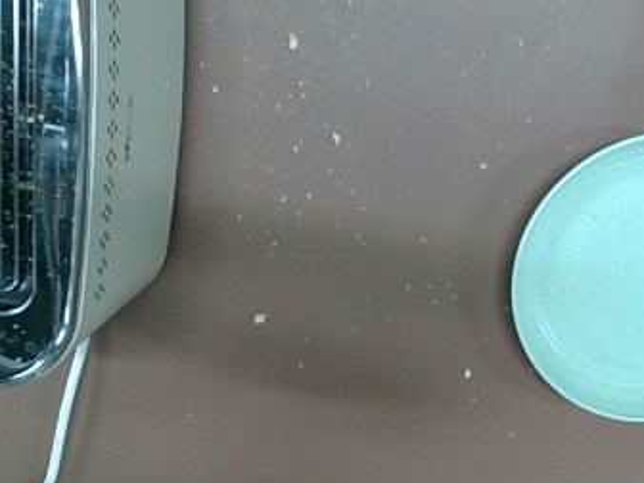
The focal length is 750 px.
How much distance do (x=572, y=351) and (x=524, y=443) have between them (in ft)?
0.261

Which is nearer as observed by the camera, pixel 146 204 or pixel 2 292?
pixel 2 292

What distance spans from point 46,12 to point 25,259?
10.3 centimetres

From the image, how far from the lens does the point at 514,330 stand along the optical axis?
0.510 m

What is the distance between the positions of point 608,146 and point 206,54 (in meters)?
0.262

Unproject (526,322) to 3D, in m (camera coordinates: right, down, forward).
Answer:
(0.138, 0.055, 0.491)

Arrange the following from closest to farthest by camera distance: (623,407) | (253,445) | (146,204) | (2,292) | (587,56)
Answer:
(2,292) → (146,204) → (587,56) → (623,407) → (253,445)

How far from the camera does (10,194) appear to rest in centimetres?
32.5

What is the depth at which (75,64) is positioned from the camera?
313 mm

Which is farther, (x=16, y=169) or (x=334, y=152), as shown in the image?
(x=334, y=152)

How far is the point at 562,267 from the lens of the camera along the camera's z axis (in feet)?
1.618

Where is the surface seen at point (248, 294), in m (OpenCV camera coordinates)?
(-0.050, 0.037, 0.516)

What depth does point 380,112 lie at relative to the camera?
487 mm

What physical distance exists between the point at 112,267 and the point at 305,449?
0.757 feet

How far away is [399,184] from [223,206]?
11.8 centimetres

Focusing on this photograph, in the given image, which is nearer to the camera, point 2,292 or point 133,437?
point 2,292

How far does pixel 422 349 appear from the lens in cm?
51.7

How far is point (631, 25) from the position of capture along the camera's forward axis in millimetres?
466

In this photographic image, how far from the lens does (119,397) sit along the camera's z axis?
0.538 m

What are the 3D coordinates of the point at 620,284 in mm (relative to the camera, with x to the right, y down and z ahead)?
(204, 29, 494)

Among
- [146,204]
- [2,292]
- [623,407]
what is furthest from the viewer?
[623,407]

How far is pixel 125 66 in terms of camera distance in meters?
0.360

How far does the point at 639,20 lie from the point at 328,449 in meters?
0.359
